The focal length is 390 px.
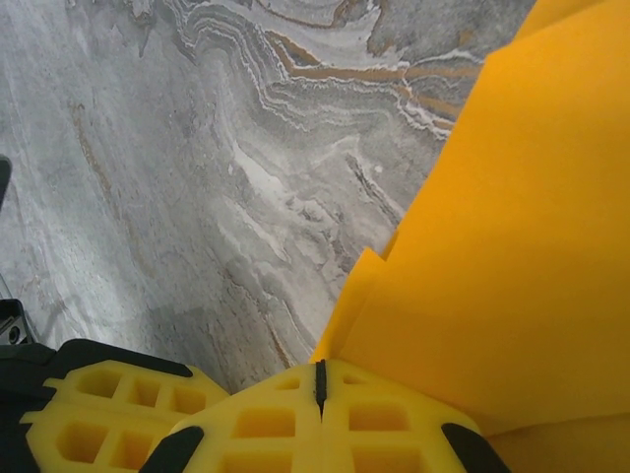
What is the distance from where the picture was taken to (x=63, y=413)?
0.306 ft

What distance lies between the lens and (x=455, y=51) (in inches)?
2.69

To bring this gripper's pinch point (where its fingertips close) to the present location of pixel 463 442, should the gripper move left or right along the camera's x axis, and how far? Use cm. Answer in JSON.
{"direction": "right", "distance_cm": 2.1}

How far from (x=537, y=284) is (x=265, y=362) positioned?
8.2 centimetres

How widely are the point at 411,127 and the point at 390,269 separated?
2.8cm

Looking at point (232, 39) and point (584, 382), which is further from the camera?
point (232, 39)

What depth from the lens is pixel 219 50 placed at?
0.376ft

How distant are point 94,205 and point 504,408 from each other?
20.9cm

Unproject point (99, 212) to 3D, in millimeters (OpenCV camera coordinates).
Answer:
(-112, -13, 198)

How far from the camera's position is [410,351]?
0.075 meters

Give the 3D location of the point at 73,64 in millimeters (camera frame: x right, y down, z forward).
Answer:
(-129, -91, 201)

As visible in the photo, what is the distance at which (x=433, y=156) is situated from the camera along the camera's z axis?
7.3 cm

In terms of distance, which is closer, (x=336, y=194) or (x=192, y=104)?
(x=336, y=194)

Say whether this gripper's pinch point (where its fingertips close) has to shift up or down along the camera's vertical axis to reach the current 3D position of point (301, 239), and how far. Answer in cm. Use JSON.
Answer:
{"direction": "up", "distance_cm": 3.5}

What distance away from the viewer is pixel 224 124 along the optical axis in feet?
0.383

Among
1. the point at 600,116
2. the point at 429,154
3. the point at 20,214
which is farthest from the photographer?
the point at 20,214

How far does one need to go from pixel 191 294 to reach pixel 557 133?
0.125m

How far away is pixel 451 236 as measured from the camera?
0.220 ft

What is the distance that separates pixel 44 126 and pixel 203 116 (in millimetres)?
192

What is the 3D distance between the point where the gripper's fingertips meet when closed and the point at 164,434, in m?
0.044

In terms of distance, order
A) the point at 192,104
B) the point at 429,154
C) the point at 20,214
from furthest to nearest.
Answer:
1. the point at 20,214
2. the point at 192,104
3. the point at 429,154

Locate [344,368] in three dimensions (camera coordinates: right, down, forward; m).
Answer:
(0.006, 0.029, 0.085)

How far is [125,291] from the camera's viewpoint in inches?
7.32

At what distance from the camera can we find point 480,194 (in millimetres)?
62

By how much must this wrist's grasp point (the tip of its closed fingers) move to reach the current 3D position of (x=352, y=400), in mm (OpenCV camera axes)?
(6, -5, -22)

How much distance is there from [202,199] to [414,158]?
0.080 metres

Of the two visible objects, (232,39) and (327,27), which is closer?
(327,27)
